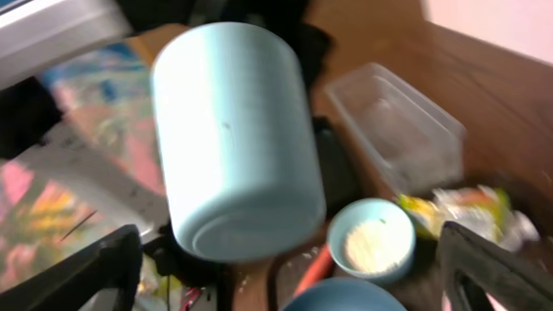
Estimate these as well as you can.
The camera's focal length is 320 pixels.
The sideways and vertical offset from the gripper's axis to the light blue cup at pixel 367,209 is 11.8 cm to the right and 23.7 cm down.
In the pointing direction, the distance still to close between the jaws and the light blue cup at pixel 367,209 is 32.6 cm.
